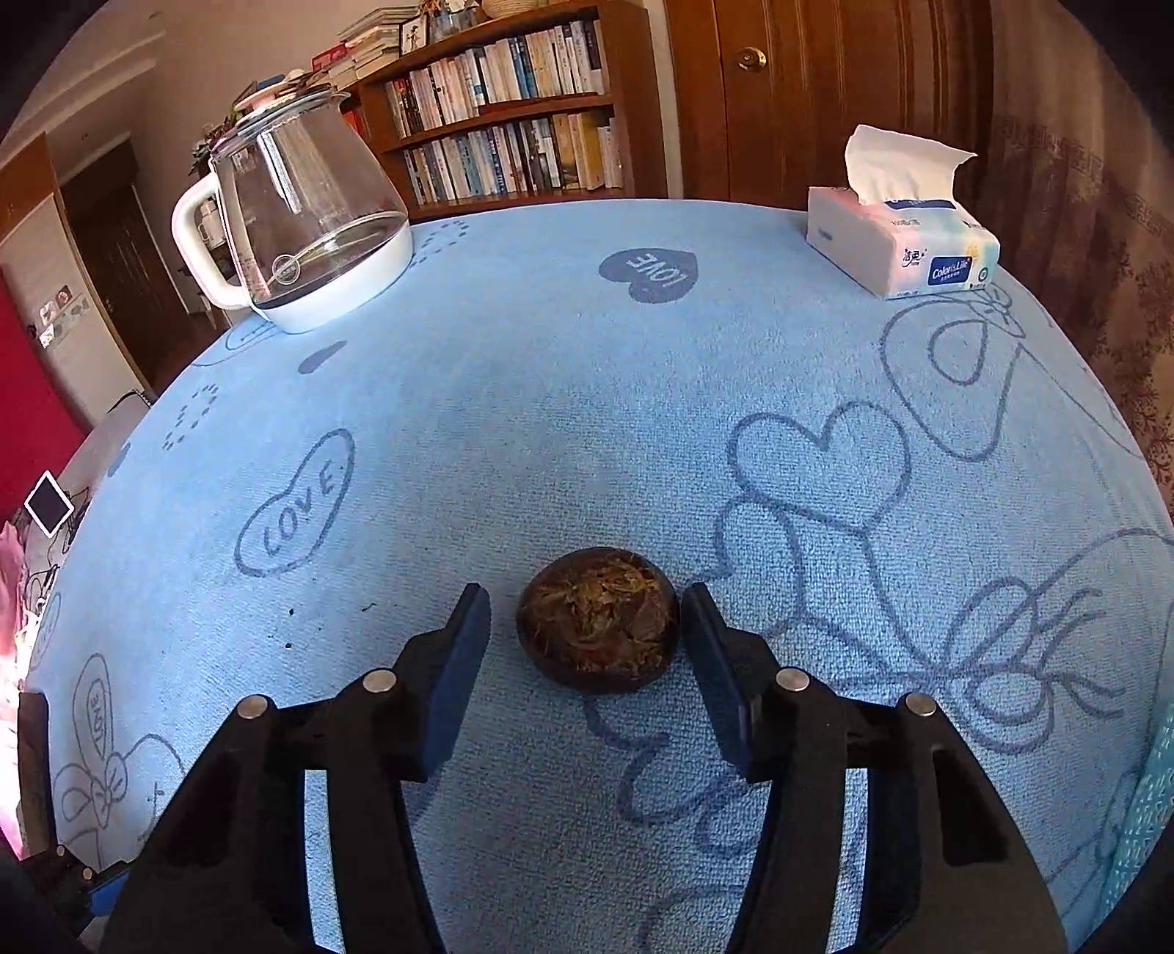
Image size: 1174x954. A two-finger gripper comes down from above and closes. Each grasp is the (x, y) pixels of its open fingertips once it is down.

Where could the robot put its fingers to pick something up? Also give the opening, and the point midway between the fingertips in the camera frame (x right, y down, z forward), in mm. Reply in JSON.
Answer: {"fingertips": [[489, 662], [709, 584]], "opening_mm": 66, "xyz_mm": [5, 40, 121]}

